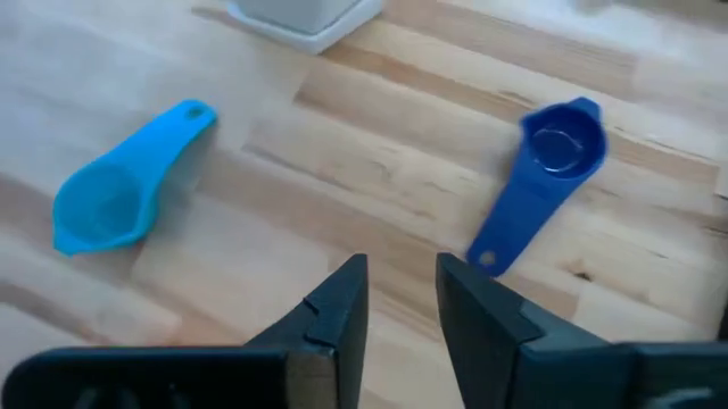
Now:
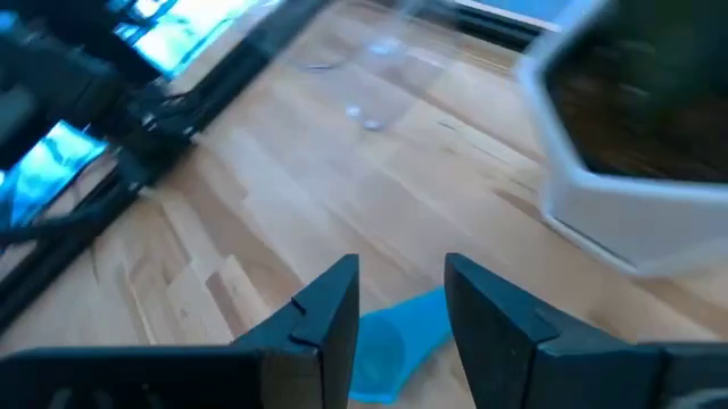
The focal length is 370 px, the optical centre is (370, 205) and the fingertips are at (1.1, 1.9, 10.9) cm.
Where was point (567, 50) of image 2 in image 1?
out of view
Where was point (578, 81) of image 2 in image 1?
out of view
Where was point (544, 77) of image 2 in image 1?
out of view
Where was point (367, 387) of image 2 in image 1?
[101, 234]
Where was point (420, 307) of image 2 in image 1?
[144, 139]
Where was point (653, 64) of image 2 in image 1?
out of view
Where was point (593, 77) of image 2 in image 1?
out of view
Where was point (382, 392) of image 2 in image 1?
[123, 234]
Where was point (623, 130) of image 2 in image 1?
out of view
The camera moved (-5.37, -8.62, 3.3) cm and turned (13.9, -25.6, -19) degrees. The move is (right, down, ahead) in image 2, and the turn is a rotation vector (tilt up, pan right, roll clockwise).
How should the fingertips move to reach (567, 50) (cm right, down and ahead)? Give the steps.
Same point in image 1: out of view, so can't triangulate
Depth: about 19.6 cm
Right of the camera = (x - centre x) * depth / focal length = (567 - 370) * 19.6 / 370 = 10.4 cm
Down from the camera = (y - centre y) * depth / focal length = (50 - 205) * 19.6 / 370 = -8.2 cm
From the fingertips = (right, down, depth) - fingertips = (10.4, -8.2, 19.6) - (1.1, 1.9, 10.9) = (9.3, -10.1, 8.7) cm
Is that point where the fingertips would close? no
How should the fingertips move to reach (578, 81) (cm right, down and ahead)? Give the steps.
Same point in image 1: out of view, so can't triangulate
Depth: about 19.6 cm
Right of the camera: about 11.1 cm
Down from the camera: about -6.7 cm
From the fingertips = (right, down, depth) - fingertips = (11.1, -6.7, 19.6) - (1.1, 1.9, 10.9) = (10.0, -8.6, 8.7) cm
Is that point where the fingertips would close? no
